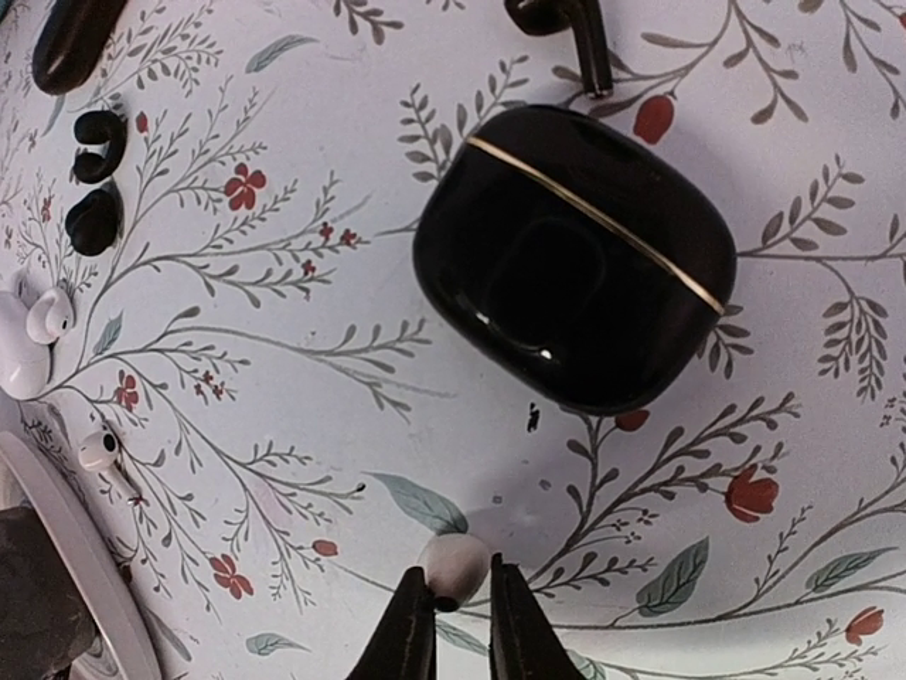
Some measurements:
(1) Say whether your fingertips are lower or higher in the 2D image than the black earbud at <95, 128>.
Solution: Lower
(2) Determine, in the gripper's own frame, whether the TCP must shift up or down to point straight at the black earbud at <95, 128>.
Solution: Up
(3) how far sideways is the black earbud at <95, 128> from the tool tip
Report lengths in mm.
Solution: Left 127 mm
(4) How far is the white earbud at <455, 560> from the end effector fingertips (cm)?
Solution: About 0.6 cm
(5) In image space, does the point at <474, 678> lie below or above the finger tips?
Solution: Below
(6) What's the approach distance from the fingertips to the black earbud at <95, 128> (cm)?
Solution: About 8.4 cm
